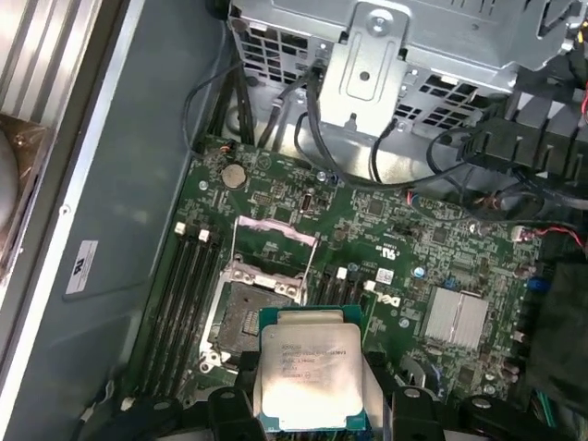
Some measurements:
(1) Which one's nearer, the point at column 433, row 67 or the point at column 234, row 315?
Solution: The point at column 433, row 67
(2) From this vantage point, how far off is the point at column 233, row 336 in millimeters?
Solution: ~302 mm
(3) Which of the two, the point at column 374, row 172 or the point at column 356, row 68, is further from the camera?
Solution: The point at column 374, row 172
